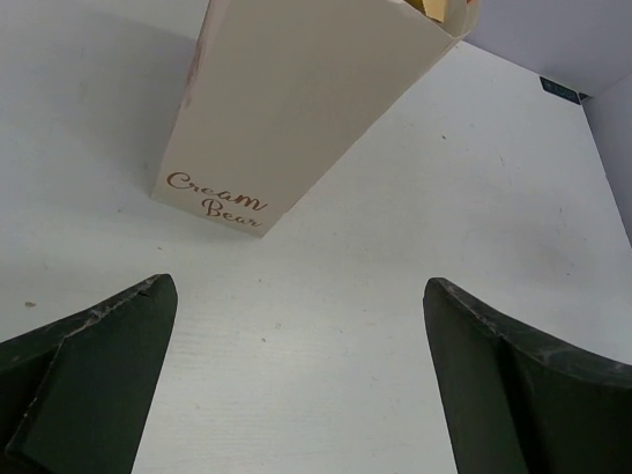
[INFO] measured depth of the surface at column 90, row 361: 9.5cm
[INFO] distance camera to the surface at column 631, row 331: 67.1cm
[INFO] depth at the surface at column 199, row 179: 36.4cm
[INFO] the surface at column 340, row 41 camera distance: 23.4cm
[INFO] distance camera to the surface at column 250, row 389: 38.6cm
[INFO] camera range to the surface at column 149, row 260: 38.7cm
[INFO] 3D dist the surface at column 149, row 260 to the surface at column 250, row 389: 13.9cm
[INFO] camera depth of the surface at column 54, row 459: 8.3cm
